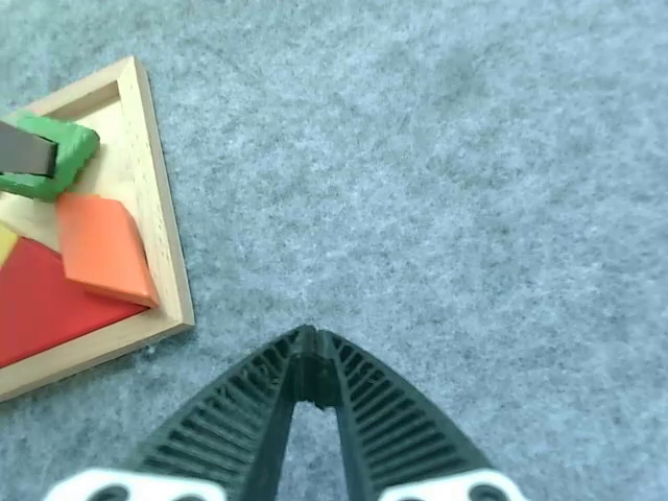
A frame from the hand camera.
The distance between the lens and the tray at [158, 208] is 17.3 cm.
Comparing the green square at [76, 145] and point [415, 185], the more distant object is the green square at [76, 145].
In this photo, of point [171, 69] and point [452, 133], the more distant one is point [171, 69].
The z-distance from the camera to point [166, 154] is 19.0 cm.
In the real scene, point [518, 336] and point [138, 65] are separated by 18.3 cm, point to point.
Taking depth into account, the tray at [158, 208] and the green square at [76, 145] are 4.9 cm apart.
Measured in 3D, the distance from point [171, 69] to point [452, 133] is 12.4 cm.
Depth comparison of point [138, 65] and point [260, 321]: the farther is point [138, 65].
